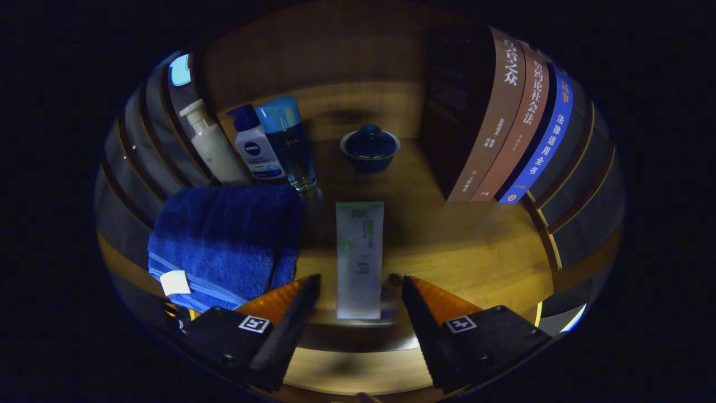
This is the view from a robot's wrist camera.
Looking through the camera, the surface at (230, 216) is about 13.6cm away.
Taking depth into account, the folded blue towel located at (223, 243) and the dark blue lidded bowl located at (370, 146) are 19.4cm apart.
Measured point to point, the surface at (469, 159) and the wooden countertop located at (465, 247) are 10.8cm apart.
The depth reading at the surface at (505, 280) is 14.5cm.
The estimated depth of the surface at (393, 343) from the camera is 12.1cm.
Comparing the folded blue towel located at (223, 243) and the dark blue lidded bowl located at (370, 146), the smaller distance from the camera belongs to the folded blue towel.
